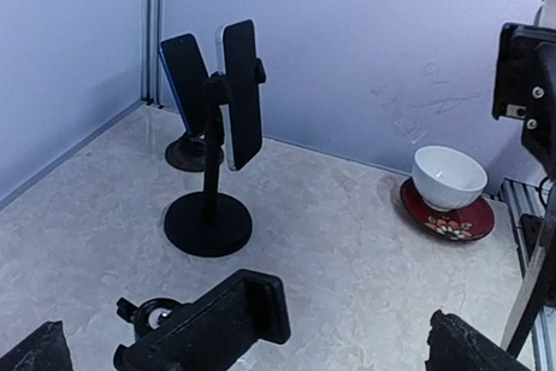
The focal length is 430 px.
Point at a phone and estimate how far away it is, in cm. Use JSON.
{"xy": [236, 40], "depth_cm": 39.8}
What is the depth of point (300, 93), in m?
0.780
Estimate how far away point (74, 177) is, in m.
0.599
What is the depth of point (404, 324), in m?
0.421
